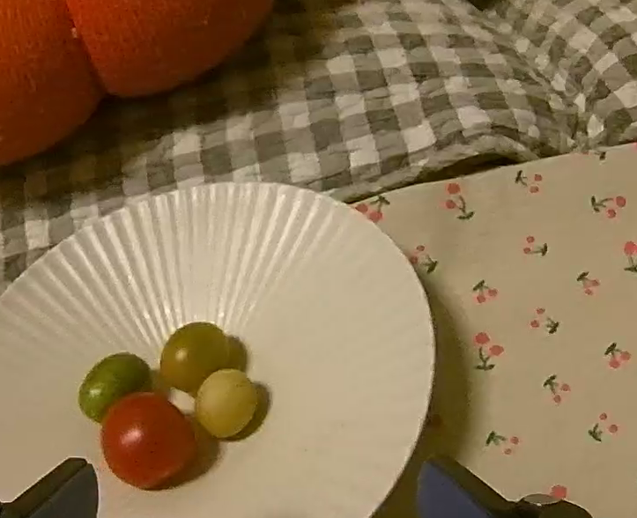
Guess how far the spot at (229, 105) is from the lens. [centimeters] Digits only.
35.9
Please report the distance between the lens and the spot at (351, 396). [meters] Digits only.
0.241
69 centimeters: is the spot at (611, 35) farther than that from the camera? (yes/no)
no
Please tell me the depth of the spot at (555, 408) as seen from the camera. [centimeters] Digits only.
24.4
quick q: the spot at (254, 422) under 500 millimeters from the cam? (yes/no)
yes
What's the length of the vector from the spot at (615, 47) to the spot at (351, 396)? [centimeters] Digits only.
26.0
